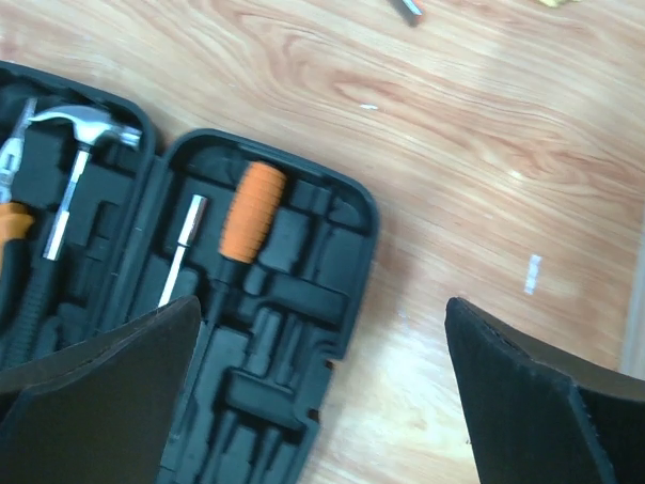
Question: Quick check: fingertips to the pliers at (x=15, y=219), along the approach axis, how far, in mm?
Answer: ~113 mm

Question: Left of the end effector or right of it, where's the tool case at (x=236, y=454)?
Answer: left

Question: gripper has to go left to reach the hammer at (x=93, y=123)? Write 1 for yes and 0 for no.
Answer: 1

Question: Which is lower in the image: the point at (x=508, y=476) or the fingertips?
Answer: the point at (x=508, y=476)

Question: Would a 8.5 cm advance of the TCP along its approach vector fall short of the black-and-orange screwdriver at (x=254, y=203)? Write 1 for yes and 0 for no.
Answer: 1

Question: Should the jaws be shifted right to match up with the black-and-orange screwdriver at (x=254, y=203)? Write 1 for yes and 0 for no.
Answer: 0

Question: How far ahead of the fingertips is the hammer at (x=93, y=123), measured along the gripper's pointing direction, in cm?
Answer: ~15.7 cm

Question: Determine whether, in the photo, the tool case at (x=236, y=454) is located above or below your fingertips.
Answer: below

